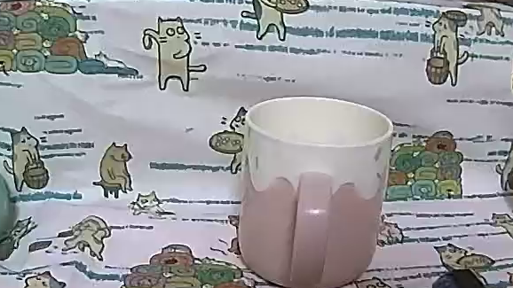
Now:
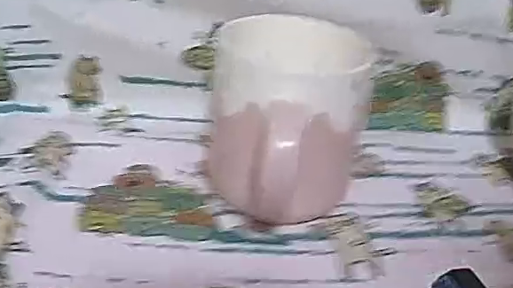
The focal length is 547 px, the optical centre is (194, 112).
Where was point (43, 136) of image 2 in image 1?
[80, 220]
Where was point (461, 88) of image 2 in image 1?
[475, 153]
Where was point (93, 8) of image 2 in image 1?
[123, 98]
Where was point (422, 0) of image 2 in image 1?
[432, 72]
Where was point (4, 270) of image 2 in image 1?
out of view
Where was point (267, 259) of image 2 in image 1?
out of view
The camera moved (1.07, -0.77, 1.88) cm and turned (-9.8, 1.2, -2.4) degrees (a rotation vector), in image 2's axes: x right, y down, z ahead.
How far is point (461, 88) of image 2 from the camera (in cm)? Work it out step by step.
Match in image 1: (475, 153)
Lens distortion: too large to triangulate
Depth by eye ≈ 38.4 cm
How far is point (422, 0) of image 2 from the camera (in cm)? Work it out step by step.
Match in image 1: (432, 72)
Lens distortion: too large to triangulate
Depth by eye ≈ 34.5 cm
